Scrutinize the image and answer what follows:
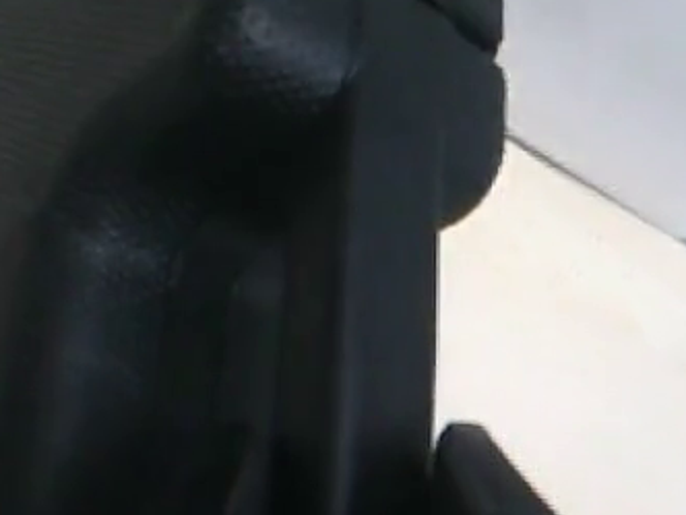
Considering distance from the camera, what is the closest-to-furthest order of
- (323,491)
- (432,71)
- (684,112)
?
(323,491) < (432,71) < (684,112)

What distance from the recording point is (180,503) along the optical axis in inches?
3.68

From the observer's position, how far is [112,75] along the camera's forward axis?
0.383ft

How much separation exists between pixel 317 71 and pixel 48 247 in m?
0.04

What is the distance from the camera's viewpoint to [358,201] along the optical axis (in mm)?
109

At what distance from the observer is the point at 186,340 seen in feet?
0.40

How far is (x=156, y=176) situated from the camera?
0.12m

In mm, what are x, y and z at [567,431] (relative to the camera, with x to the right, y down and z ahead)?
(95, 73, 433)

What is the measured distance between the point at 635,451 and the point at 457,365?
9.6cm

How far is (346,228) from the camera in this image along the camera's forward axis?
4.23 inches

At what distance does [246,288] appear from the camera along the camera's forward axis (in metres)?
0.12

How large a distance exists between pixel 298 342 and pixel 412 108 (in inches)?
1.20

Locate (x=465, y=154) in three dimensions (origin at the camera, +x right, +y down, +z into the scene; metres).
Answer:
(0.015, -0.013, 0.128)

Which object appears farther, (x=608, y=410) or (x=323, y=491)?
(x=608, y=410)

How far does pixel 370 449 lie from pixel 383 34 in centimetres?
4.8

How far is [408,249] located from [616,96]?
298 mm

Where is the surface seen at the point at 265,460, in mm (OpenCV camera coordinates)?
(-8, 21, 103)

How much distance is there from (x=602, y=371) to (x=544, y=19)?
164 mm

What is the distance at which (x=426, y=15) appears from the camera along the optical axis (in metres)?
0.12

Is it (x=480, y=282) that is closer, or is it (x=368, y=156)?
(x=368, y=156)

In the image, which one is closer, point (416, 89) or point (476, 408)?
point (416, 89)

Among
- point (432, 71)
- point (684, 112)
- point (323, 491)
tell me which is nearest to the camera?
point (323, 491)

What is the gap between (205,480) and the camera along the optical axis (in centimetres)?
9.8
